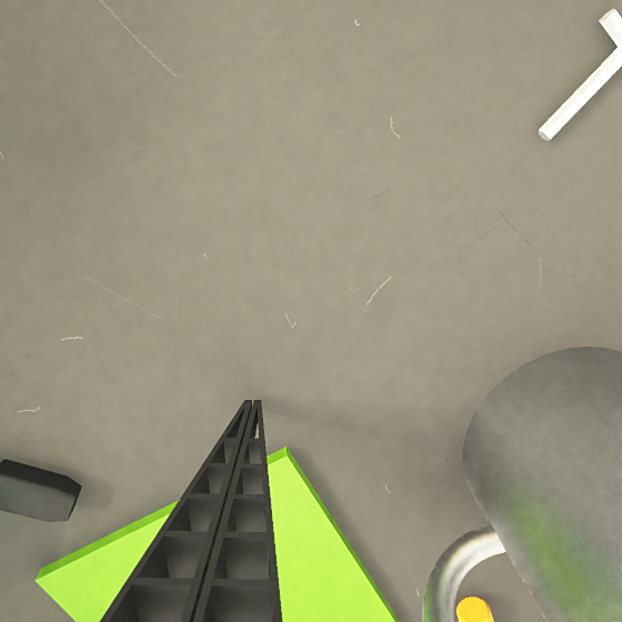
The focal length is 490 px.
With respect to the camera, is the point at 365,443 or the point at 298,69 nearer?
the point at 298,69

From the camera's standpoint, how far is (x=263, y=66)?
139 mm

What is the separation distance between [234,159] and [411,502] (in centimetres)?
14.5

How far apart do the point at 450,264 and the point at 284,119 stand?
7.0 cm

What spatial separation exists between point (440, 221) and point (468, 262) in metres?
0.017

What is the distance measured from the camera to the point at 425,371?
0.576 ft

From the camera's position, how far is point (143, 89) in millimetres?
138

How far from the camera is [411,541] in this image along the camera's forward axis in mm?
201

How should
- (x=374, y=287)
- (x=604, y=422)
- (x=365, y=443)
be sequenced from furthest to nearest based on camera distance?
(x=365, y=443), (x=374, y=287), (x=604, y=422)

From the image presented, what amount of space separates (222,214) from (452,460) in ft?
0.412

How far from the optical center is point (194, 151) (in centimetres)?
14.5

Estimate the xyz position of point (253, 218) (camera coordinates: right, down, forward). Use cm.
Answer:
(-1.8, -2.9, 15.3)

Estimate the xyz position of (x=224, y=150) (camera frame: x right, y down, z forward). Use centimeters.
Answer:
(-2.6, -4.8, 14.5)

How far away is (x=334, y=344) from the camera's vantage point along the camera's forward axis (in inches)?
6.66

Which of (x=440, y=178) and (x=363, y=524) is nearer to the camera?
(x=440, y=178)

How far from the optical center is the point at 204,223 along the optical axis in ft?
0.499

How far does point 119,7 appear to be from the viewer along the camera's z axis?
13.1 cm
